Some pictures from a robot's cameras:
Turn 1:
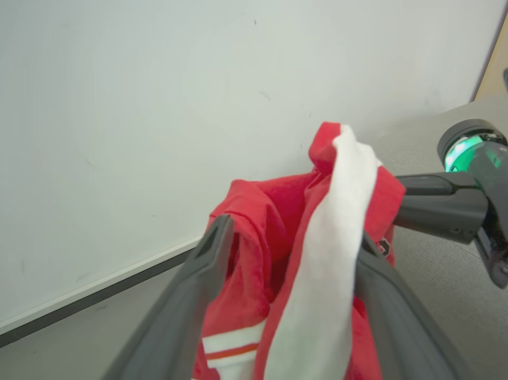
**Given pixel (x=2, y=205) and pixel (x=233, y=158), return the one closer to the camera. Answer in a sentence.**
From the camera's viewpoint, the closer of pixel (x=2, y=205) and pixel (x=233, y=158) is pixel (x=2, y=205).

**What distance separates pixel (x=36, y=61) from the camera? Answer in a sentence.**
Seen from the camera, pixel (x=36, y=61) lies at a depth of 45.3 centimetres.

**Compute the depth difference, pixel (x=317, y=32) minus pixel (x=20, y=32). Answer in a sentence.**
Taking pixel (x=20, y=32) as the reference, pixel (x=317, y=32) is farther away by 25.1 centimetres.

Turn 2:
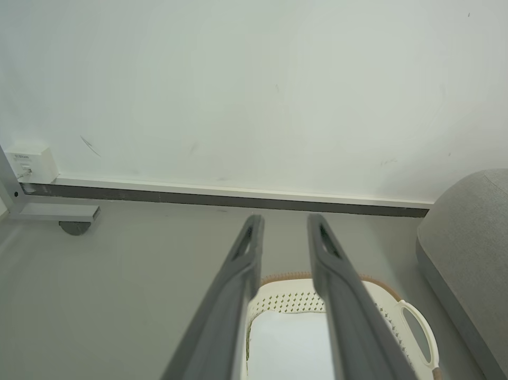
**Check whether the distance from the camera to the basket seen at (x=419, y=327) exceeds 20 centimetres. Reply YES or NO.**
YES

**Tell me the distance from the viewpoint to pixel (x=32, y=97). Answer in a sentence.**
The estimated depth of pixel (x=32, y=97) from the camera is 64.3 centimetres.

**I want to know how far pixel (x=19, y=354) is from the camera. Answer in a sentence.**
Pixel (x=19, y=354) sits 45.4 centimetres from the camera.

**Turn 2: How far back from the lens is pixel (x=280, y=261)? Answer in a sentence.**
The z-distance from the camera to pixel (x=280, y=261) is 67.2 centimetres.

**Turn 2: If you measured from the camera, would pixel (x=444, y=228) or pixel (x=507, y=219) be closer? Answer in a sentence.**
Between pixel (x=444, y=228) and pixel (x=507, y=219), the lens is nearest to pixel (x=507, y=219).

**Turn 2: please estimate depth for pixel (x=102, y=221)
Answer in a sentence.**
Pixel (x=102, y=221) sits 73.6 centimetres from the camera.

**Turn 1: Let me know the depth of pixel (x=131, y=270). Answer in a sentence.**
The estimated depth of pixel (x=131, y=270) from the camera is 71.3 centimetres.

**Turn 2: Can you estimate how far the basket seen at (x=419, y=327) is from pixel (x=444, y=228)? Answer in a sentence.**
The distance from pixel (x=444, y=228) to the basket seen at (x=419, y=327) is 26.0 centimetres.

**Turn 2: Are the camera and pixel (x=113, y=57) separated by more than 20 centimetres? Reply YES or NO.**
YES

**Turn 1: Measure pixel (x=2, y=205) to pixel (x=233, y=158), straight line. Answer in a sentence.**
distance from pixel (x=2, y=205) to pixel (x=233, y=158) is roughly 48.9 centimetres

